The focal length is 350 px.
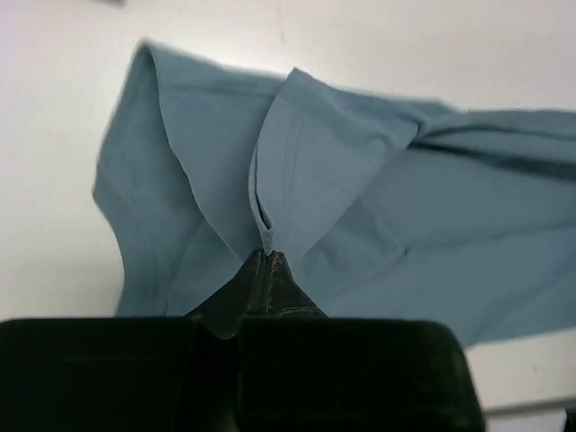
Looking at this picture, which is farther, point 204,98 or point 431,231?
point 431,231

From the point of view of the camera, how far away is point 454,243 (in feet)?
1.23

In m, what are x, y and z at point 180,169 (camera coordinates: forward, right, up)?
(0.302, -0.086, 0.043)

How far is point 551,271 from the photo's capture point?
413mm

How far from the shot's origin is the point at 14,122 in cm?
27.0

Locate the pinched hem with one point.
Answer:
(268, 241)

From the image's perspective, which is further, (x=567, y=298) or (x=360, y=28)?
(x=567, y=298)

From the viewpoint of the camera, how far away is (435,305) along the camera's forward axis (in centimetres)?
37.4

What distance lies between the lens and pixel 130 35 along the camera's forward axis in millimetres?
284

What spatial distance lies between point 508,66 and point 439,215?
0.18 meters

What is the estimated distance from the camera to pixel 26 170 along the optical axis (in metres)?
0.27

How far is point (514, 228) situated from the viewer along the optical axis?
0.39 m

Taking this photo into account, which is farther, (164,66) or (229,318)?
(164,66)

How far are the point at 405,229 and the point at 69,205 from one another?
307 millimetres

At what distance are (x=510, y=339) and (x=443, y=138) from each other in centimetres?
25.3

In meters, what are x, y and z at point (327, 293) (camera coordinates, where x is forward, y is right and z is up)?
(0.340, 0.044, -0.072)

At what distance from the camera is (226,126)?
0.30 meters

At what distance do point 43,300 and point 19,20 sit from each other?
0.713 feet
